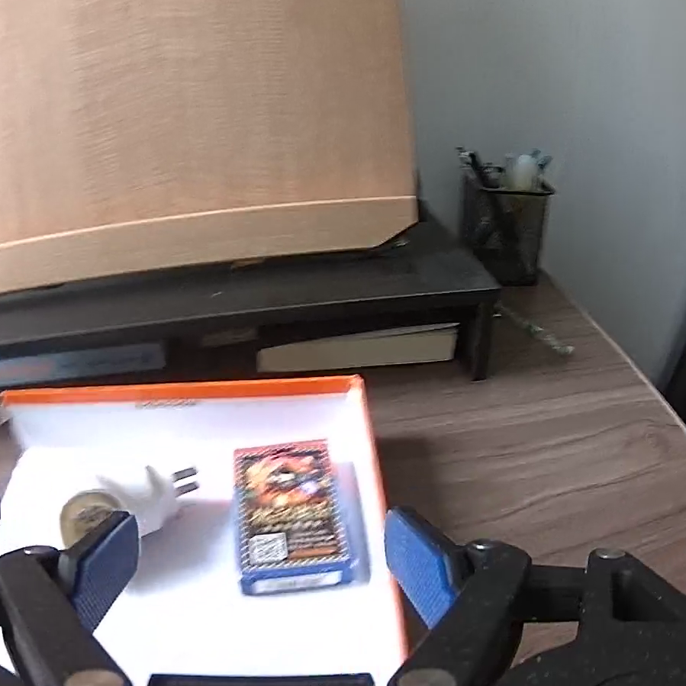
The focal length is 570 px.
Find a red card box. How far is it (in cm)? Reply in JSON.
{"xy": [292, 516], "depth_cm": 28.6}
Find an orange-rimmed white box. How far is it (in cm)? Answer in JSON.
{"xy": [361, 429], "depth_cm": 30.0}
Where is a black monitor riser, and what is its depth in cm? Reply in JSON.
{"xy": [181, 314], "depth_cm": 35.4}
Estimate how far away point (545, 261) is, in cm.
58.6
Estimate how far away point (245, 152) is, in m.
0.369
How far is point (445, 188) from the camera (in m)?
0.527
